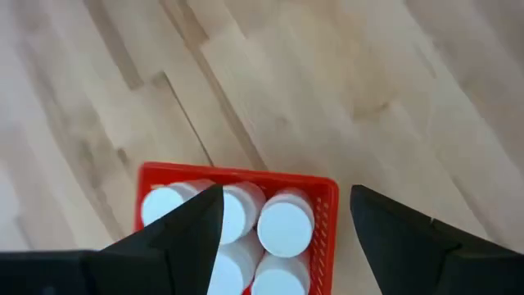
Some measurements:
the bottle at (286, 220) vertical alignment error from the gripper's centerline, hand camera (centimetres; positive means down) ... +4
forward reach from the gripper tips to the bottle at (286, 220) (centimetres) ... 5
